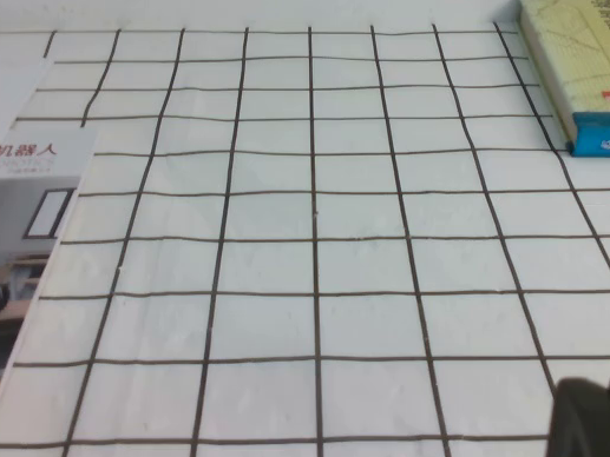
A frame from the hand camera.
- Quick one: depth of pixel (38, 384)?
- around 296mm
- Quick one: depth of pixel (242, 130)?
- around 445mm
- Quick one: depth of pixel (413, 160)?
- around 419mm
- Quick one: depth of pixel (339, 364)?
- around 304mm
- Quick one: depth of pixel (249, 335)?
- around 317mm
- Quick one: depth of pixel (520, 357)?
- around 307mm
